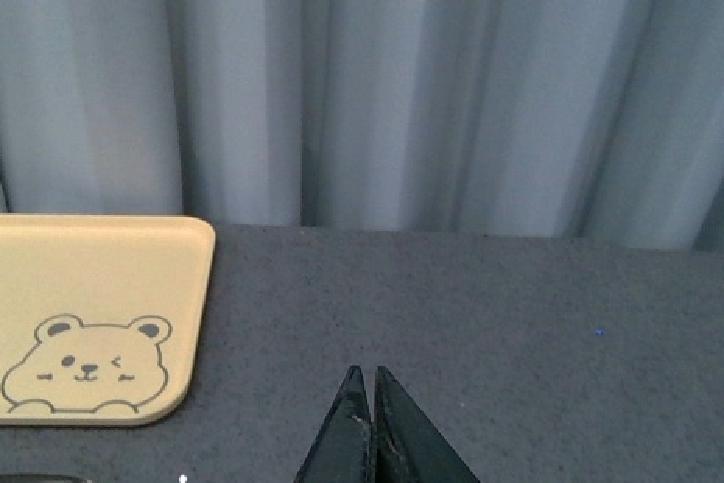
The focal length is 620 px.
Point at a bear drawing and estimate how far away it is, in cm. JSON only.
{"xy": [84, 368], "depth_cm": 41.0}
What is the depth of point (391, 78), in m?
0.497
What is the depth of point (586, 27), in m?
0.461
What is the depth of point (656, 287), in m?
0.506
